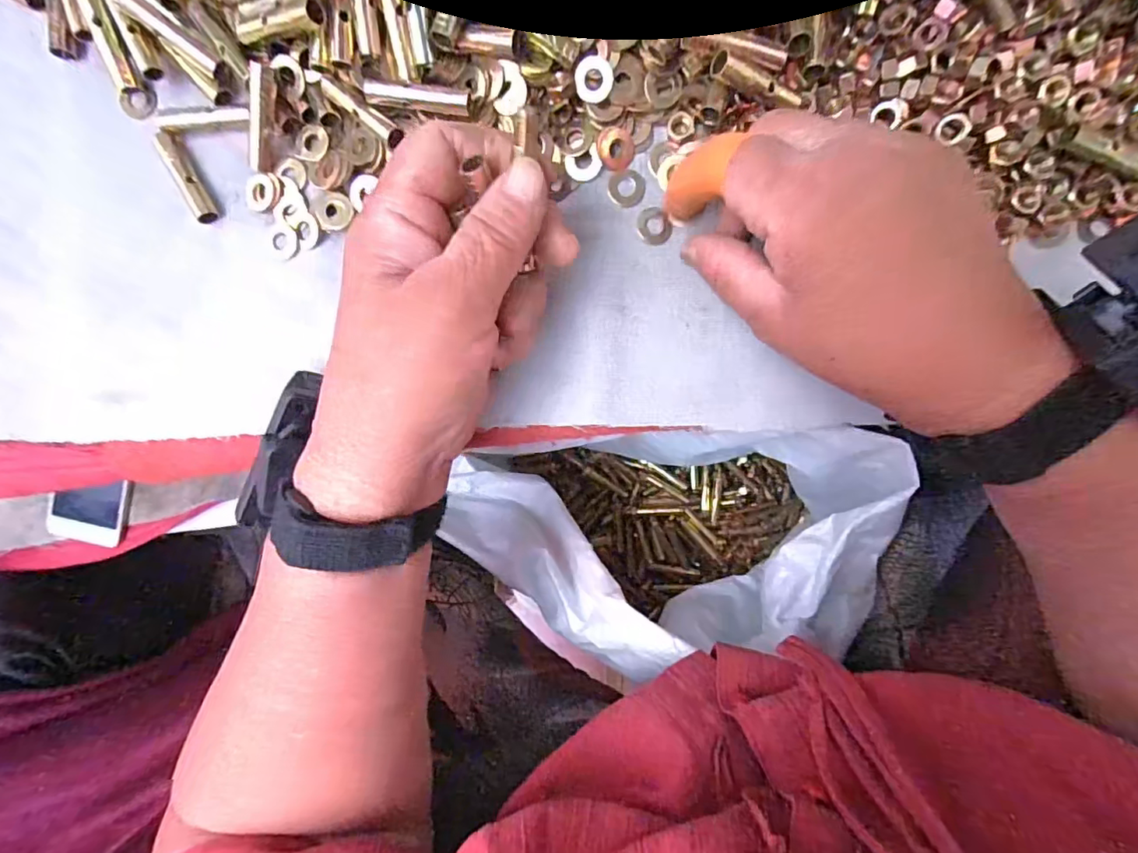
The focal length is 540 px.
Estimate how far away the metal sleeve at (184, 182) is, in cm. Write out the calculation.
Endpoints: (160, 130), (213, 222)
Real span ≈ 4.9 cm
Span in the image = √((213 - 160)² + (222 - 130)²) = 106 px
Distance from the camera = focal length × real span / span in the image = 540 × 4.9 / 106 = 25.0 cm
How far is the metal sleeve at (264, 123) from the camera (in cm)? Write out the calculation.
Endpoints: (261, 63), (261, 172)
Real span ≈ 4.9 cm
Span in the image = 172 - 63 = 109 px
Distance from the camera = focal length × real span / span in the image = 540 × 4.9 / 109 = 24.3 cm
